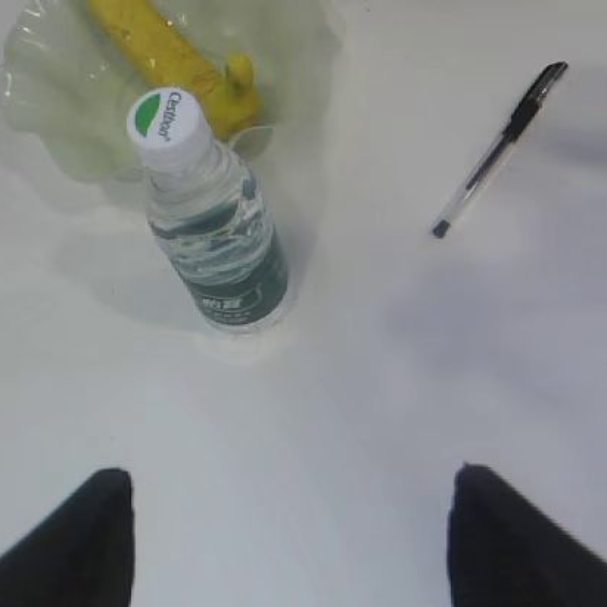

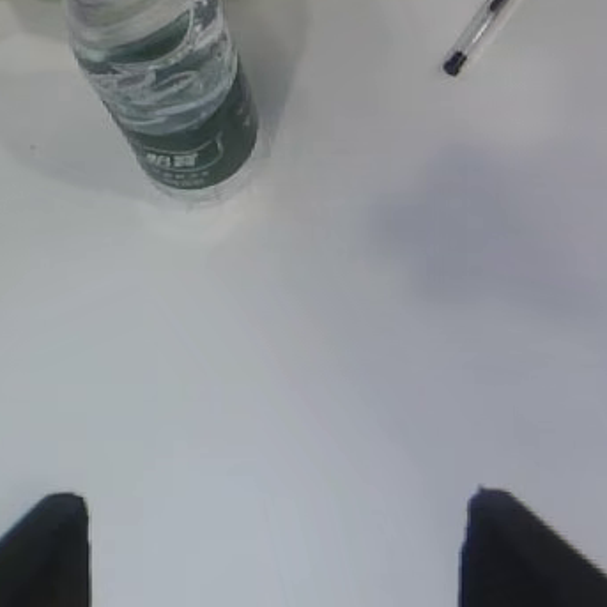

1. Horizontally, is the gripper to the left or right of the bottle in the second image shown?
right
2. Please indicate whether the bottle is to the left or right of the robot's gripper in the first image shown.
left
